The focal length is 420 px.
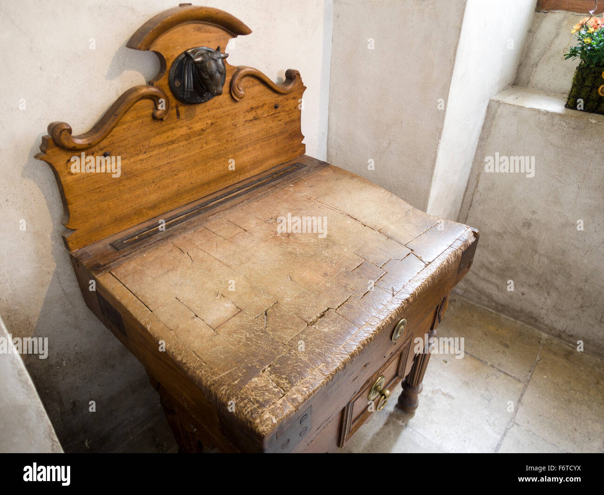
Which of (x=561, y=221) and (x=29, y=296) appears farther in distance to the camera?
(x=561, y=221)

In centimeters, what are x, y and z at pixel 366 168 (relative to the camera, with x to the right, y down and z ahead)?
(37, -45, 237)

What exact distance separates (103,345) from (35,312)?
340 millimetres

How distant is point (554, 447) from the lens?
80.9 inches

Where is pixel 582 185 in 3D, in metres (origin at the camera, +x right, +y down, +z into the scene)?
(1.47, -0.33, 2.20)

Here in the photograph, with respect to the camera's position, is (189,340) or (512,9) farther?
(512,9)

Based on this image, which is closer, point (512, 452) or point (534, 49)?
point (512, 452)

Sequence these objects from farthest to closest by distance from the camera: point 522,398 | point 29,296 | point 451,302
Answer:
point 451,302, point 522,398, point 29,296

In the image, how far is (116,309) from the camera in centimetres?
132

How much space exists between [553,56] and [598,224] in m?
0.98

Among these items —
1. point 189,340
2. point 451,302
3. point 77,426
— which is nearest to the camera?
point 189,340

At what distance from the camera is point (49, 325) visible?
1587mm

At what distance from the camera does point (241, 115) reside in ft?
5.93

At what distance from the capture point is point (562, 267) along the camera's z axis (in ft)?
8.00

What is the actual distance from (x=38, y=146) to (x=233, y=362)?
926mm

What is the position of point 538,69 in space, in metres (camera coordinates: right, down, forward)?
(1.38, -1.04, 2.44)

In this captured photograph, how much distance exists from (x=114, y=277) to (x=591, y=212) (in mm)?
2337

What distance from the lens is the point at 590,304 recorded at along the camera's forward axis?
2418 mm

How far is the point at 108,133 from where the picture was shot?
139 centimetres

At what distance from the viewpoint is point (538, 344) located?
2.60m

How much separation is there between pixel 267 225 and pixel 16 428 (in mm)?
1019

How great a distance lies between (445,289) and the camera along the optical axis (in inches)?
64.3

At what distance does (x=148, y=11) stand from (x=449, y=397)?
7.48ft
